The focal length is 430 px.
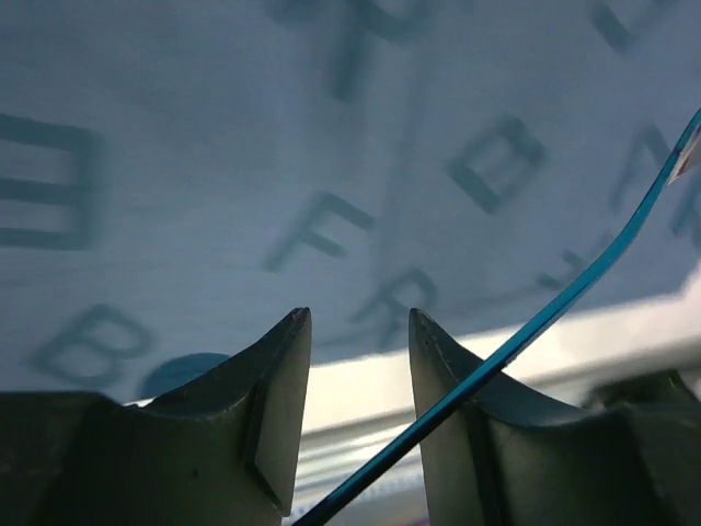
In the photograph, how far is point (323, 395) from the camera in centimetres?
32.2

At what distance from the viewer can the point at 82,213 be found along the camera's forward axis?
0.178m

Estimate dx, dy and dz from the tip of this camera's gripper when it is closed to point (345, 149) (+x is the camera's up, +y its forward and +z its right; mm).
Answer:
(71, 46, -6)

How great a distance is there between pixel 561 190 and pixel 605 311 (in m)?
0.176

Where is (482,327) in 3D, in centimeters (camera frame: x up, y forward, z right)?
(-4.8, 32.6, 9.6)

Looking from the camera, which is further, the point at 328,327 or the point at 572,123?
the point at 328,327

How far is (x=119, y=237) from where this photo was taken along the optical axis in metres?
0.190

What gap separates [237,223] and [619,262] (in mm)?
291

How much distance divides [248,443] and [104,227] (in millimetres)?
156

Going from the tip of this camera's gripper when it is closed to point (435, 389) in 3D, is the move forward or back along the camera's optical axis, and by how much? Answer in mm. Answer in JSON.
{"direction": "back", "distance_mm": 58}

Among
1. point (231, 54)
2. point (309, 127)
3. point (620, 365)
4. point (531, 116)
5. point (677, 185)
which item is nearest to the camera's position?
point (231, 54)

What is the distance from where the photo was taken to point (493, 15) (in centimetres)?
17.7

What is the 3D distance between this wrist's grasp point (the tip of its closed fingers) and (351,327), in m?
0.129

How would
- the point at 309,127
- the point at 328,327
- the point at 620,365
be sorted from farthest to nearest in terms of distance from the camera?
the point at 620,365
the point at 328,327
the point at 309,127

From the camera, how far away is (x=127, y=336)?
8.91 inches

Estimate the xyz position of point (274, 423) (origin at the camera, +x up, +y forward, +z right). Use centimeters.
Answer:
(-3.2, 8.5, -1.6)

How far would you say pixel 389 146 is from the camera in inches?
7.89

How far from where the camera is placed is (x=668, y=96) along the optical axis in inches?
9.36

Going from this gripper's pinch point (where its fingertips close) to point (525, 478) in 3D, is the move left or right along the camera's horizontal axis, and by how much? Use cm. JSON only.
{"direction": "right", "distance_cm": 1.9}

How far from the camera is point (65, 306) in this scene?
0.203m

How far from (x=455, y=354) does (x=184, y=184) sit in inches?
5.50

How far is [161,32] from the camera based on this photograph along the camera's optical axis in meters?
0.147

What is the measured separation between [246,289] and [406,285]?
0.321 ft

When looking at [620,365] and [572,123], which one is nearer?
[572,123]

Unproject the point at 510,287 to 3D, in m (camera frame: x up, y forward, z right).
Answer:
(-0.017, 0.305, 0.111)

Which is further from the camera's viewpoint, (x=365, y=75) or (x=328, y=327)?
(x=328, y=327)

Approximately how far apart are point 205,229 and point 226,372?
0.409ft
